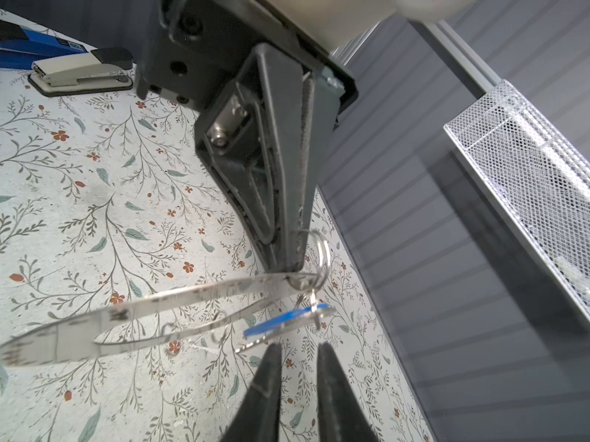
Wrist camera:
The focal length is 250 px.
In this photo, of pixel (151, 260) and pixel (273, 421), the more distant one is pixel (151, 260).
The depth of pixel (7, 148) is 31.9 cm.
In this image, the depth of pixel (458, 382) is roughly 53.5 cm.
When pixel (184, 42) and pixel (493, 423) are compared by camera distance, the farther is pixel (493, 423).
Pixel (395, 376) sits 55.4 cm from the camera.
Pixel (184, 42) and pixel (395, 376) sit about 65.9 cm from each other.
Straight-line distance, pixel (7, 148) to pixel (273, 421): 45.5 cm.
